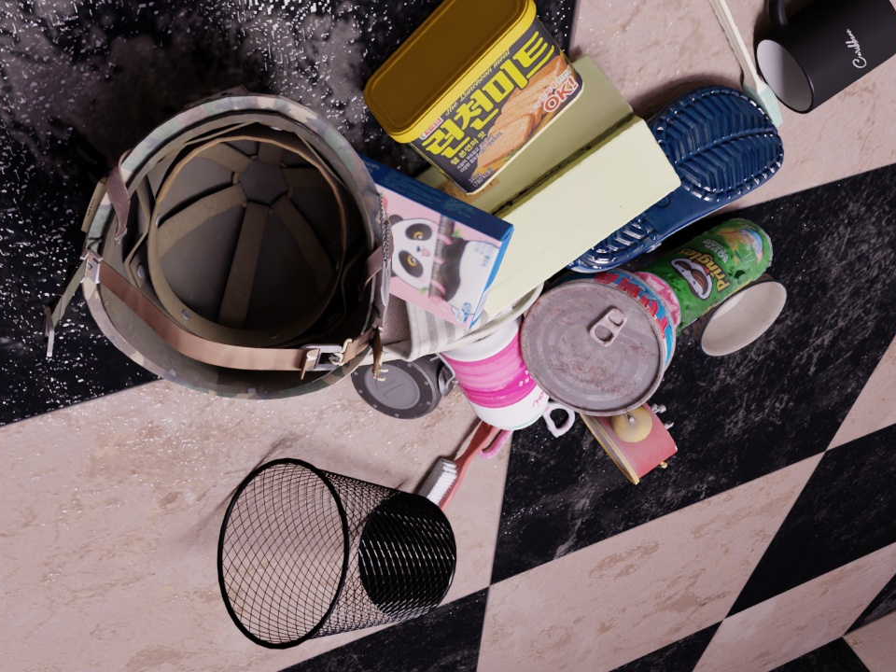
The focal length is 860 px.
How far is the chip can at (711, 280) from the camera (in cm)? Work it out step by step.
Edges: (662, 298), (764, 230)
Real size across the line of sight ≈ 12.1 cm
Apparent size = √((764 − 662)² + (298 − 230)²) = 123 px
Depth = focal length × real size / apparent size = 860 × 12.1 / 123 = 84.6 cm
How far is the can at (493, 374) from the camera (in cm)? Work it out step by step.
Edges: (480, 340), (521, 429)
Real size across the line of sight ≈ 9.7 cm
Apparent size = √((521 − 480)² + (429 − 340)²) = 98 px
Depth = focal length × real size / apparent size = 860 × 9.7 / 98 = 85.1 cm
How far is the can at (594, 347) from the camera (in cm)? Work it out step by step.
Edges: (520, 345), (666, 345)
Real size across the line of sight ≈ 13.1 cm
Apparent size = 666 − 520 = 146 px
Depth = focal length × real size / apparent size = 860 × 13.1 / 146 = 77.2 cm
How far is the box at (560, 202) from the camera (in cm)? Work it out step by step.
Edges: (485, 311), (676, 174)
Real size across the line of sight ≈ 18.7 cm
Apparent size = √((676 − 485)² + (311 − 174)²) = 235 px
Depth = focal length × real size / apparent size = 860 × 18.7 / 235 = 68.4 cm
